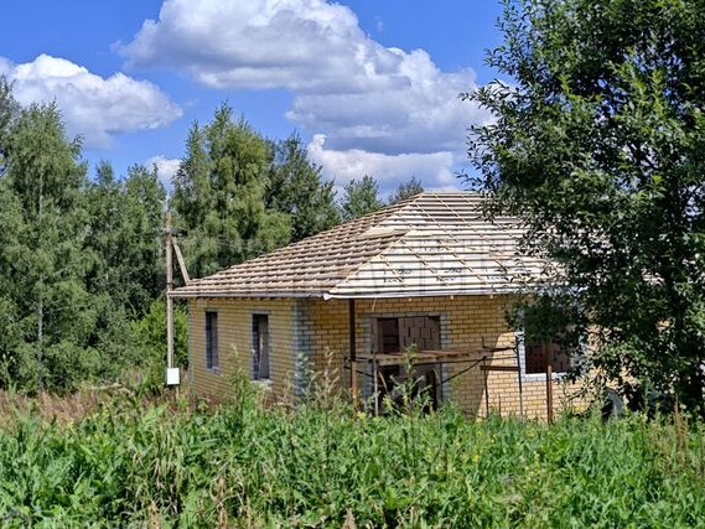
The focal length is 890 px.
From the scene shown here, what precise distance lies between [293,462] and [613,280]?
4384mm

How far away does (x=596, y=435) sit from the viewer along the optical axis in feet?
18.4

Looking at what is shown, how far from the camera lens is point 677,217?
7620 mm

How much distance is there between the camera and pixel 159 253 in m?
37.9

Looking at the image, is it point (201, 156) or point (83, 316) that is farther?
point (201, 156)

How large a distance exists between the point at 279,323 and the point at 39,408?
11.5 m

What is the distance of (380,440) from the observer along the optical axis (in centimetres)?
466

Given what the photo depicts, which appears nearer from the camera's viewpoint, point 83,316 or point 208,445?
point 208,445

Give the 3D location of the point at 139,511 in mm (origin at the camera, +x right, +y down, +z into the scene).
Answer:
(-908, 1051, 3798)

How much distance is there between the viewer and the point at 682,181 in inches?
294

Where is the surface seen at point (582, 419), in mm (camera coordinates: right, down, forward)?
(1832, 1231, 7035)

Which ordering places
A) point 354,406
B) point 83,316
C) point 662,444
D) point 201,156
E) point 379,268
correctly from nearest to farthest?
point 662,444, point 354,406, point 379,268, point 83,316, point 201,156

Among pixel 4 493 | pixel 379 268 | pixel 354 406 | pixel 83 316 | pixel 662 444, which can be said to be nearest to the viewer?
pixel 4 493

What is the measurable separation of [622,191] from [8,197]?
22.7m

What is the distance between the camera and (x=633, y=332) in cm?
761

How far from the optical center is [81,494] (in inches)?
153

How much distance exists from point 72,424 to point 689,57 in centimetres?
613

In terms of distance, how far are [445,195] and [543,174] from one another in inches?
461

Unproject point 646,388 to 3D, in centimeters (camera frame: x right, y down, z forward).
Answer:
(211, 89, 636)

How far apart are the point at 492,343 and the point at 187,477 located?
12.3 meters

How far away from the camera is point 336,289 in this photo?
1389cm

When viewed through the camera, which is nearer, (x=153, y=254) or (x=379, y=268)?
(x=379, y=268)

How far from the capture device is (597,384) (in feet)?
26.6
